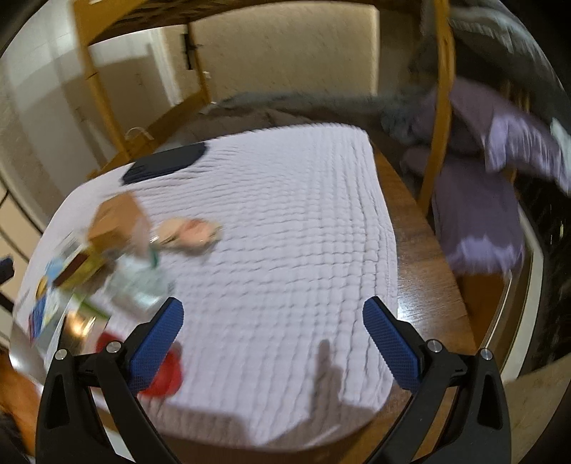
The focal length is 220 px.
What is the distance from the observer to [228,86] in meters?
1.855

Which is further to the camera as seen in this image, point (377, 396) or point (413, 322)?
point (413, 322)

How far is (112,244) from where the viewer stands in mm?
169

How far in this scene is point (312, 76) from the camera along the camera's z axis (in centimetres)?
167.6

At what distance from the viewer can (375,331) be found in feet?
0.306

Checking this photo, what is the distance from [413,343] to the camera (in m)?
0.065

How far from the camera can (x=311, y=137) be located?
0.312m

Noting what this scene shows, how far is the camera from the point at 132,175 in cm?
29.8

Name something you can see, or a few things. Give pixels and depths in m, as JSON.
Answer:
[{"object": "pale wrapper", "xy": [193, 231], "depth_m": 0.191}, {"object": "wooden table", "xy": [424, 271], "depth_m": 0.160}]

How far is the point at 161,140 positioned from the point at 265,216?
5.181 feet

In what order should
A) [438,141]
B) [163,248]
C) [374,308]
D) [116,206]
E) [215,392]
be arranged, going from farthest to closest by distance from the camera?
[438,141], [163,248], [116,206], [215,392], [374,308]

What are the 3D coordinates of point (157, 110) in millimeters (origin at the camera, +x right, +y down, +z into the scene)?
(-1208, -1341, 1741)

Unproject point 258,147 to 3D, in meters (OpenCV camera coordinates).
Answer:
(-0.024, -0.140, 0.309)

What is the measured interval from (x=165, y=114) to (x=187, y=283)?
1.695m

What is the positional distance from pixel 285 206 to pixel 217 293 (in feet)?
0.360

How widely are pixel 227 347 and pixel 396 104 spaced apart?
193.6cm

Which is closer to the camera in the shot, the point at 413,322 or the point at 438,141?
the point at 413,322

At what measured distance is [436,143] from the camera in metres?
0.506
